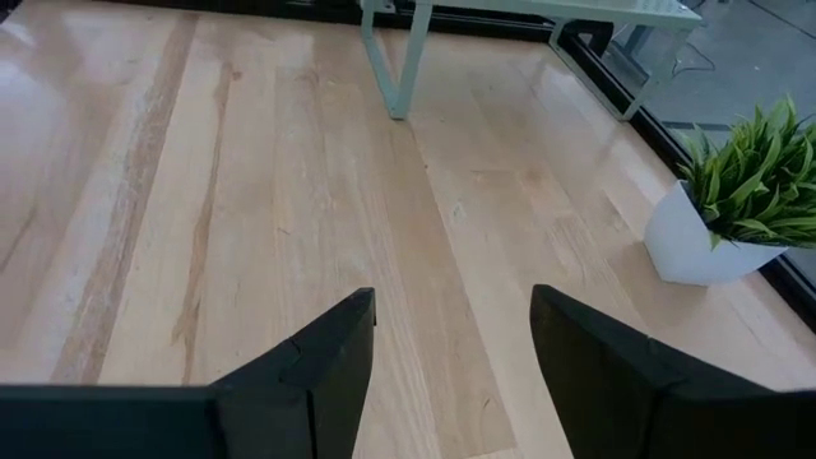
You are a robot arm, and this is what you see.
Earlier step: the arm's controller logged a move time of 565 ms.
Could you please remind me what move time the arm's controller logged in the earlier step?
565 ms
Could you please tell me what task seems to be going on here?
The open gripper is held over a mostly clear surface, but the photo doesn't make the exact task clear.
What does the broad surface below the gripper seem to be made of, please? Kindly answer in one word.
Wood
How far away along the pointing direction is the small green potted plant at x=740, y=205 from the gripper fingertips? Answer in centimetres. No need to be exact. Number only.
17
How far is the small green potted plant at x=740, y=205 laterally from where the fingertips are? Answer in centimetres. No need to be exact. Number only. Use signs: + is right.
22
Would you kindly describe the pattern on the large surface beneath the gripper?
It has long, pale planks with visible grain and some darker brown streaks.
